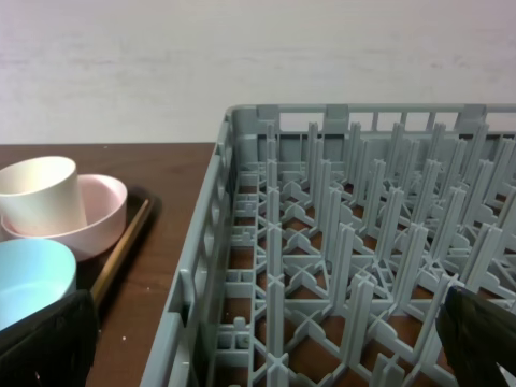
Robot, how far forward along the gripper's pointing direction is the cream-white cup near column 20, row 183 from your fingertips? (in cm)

Approx. 23.8 cm.

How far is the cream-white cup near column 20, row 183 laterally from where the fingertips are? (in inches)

I'd say 9.4 in to the left.

